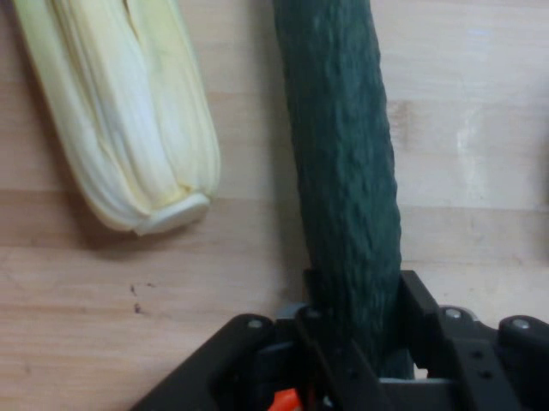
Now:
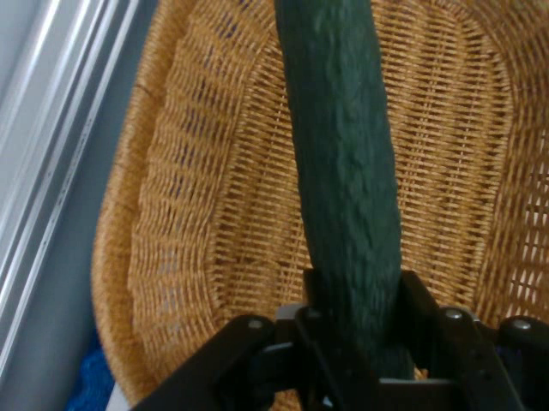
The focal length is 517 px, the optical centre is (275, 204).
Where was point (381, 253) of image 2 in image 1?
moved
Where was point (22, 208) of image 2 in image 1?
out of view
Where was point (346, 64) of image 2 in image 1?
moved
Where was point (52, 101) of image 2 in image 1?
out of view
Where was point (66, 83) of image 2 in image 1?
out of view
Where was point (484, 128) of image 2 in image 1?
out of view
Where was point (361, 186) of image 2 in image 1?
moved
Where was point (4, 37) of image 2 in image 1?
out of view
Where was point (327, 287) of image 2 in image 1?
moved
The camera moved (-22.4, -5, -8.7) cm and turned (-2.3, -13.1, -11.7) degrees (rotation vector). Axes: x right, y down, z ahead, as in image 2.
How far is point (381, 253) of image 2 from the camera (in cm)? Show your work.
In image 1: it moved, so can't triangulate
Depth by eye ≈ 15.5 cm
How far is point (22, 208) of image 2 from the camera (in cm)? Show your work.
In image 1: out of view, so can't triangulate
Depth by eye ≈ 36.7 cm
